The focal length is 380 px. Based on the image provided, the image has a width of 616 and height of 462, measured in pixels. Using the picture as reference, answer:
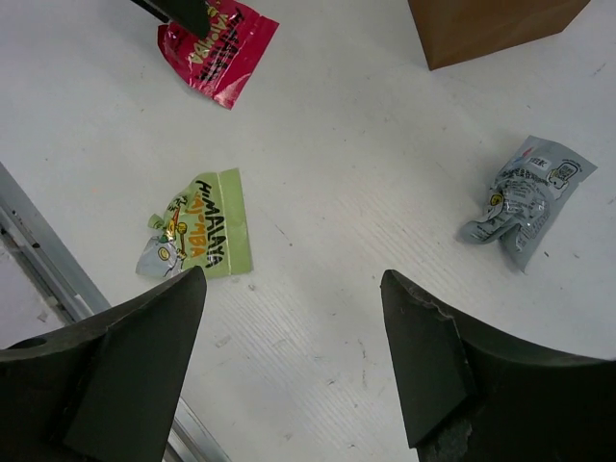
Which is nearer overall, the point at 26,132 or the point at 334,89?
the point at 334,89

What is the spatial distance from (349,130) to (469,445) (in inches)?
10.95

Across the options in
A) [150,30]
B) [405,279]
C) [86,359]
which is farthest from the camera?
[150,30]

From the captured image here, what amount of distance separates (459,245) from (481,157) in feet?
0.244

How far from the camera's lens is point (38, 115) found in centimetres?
35.4

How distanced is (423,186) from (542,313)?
134 mm

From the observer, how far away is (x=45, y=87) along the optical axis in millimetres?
356

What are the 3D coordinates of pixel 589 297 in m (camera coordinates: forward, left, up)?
(0.285, -0.215, -0.047)

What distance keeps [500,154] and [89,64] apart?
1.241 ft

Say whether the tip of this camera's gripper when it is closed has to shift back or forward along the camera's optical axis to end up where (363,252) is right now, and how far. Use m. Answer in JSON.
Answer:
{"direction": "forward", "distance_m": 0.159}

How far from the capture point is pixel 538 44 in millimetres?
306

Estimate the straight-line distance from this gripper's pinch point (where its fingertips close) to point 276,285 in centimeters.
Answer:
16.7

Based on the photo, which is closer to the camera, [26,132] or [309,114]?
[309,114]

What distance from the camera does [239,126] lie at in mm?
330

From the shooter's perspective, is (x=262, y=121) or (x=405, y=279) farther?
(x=262, y=121)

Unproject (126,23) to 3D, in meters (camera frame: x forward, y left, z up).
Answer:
(0.351, 0.172, 0.201)

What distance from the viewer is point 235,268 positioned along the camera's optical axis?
1.034 ft

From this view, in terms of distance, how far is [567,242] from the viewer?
0.954 feet

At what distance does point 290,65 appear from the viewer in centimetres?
32.9

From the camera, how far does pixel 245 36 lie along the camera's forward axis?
1.089 feet

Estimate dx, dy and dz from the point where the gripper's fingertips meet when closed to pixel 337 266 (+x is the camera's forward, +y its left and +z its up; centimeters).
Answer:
(16.0, -3.0, -0.7)

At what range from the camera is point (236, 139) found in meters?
0.329

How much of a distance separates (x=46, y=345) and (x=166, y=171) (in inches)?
11.13

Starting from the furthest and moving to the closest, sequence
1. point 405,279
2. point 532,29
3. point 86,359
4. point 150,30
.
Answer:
point 150,30 → point 532,29 → point 405,279 → point 86,359

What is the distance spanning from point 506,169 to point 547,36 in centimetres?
13.7

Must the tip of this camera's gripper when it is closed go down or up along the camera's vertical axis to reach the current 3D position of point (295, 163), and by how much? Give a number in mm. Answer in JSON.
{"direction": "up", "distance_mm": 79}

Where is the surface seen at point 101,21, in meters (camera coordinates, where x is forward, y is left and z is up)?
(0.355, 0.197, 0.205)
